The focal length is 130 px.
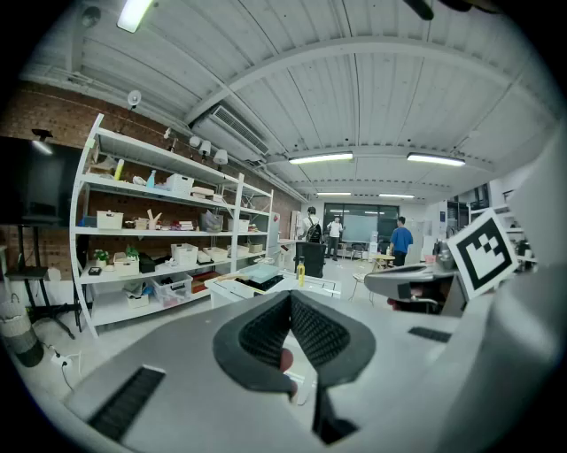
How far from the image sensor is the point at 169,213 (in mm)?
1681

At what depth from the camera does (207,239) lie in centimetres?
234.4

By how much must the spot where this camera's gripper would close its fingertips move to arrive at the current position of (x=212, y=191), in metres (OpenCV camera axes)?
(-0.967, -0.511, 1.479)

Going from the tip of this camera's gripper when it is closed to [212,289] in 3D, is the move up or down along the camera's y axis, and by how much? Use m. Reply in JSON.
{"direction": "down", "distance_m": 0.340}

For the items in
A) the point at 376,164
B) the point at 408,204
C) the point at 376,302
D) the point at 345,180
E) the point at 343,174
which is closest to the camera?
the point at 376,302

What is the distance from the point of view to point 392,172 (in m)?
3.02

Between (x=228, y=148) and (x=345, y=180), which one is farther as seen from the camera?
(x=345, y=180)

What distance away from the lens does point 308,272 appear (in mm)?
2226

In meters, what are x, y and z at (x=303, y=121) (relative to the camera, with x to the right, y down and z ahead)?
(0.299, -1.779, 1.913)

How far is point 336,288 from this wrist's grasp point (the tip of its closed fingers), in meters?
0.93

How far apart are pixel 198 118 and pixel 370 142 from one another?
3.18 meters

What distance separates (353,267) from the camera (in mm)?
4297

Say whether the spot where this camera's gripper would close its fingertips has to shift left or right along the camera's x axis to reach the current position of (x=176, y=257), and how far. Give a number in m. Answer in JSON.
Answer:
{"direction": "left", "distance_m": 1.397}

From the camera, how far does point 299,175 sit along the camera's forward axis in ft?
14.16

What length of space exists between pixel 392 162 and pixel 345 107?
82.31 inches

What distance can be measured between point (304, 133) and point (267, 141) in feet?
2.71

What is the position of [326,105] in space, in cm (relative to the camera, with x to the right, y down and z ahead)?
(59.3, -176.7, 151.1)

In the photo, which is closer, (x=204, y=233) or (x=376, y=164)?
(x=204, y=233)

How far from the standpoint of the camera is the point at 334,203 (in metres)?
6.28

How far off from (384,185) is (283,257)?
13.272 feet

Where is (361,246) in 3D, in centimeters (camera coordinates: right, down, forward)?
(349.1, 91.9, 562.6)

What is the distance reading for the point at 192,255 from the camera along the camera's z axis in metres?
1.51

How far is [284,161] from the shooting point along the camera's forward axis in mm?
3036

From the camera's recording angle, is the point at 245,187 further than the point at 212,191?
Yes

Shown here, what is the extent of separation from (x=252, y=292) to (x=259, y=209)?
3358 millimetres

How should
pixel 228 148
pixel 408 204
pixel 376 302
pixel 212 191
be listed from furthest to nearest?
pixel 408 204, pixel 228 148, pixel 376 302, pixel 212 191

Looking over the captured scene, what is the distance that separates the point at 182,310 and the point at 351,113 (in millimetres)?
3764
